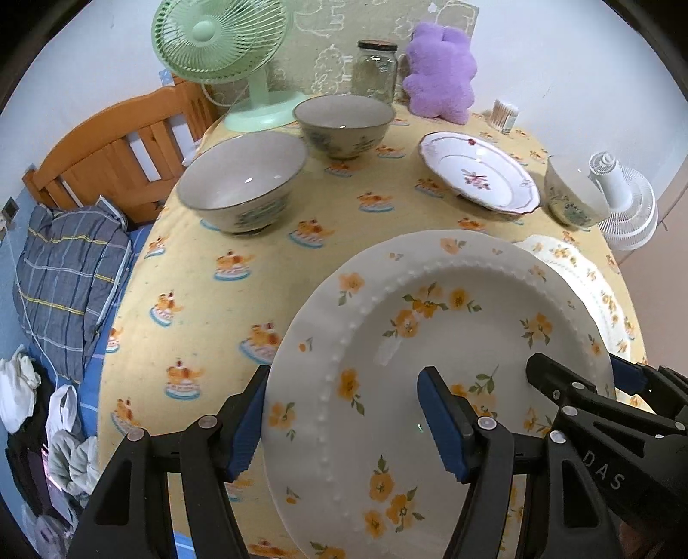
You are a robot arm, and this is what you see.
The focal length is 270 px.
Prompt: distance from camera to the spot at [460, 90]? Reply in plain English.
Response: Its depth is about 332 millimetres.

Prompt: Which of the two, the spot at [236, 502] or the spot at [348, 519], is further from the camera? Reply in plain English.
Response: It's the spot at [236, 502].

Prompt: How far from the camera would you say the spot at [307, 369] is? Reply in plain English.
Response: Estimated at 102 millimetres.

